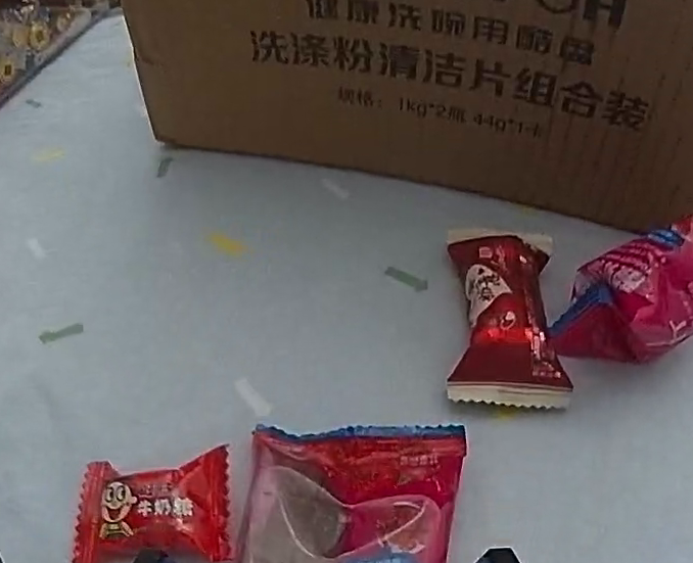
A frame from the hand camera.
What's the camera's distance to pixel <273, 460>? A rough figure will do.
15 cm from the camera.
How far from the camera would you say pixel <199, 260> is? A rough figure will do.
Roughly 21 cm from the viewpoint.
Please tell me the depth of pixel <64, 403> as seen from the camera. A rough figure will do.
About 17 cm from the camera.
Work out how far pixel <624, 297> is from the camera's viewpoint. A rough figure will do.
It's about 15 cm away.
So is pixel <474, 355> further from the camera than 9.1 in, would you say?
Nope
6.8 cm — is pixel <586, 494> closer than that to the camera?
Nope
